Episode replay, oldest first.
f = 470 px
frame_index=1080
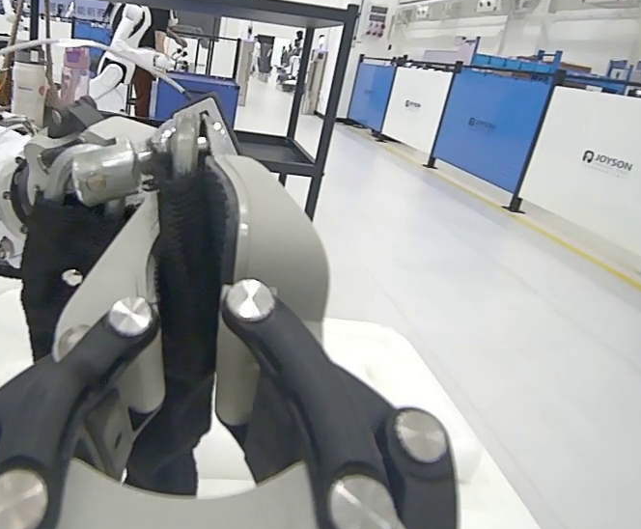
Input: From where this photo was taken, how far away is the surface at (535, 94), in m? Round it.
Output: 3.8
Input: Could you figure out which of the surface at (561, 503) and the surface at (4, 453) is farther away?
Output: surface at (561, 503)
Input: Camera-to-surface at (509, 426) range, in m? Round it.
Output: 1.7
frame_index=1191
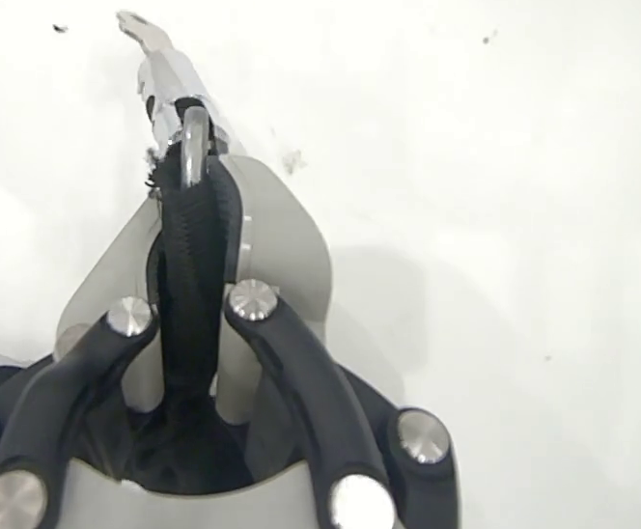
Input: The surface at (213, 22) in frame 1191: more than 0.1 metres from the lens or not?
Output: yes
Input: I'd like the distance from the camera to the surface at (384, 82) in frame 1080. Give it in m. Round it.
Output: 5.5
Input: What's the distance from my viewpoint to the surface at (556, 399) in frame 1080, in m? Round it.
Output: 1.9
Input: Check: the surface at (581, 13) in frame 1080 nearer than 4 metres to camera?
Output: no
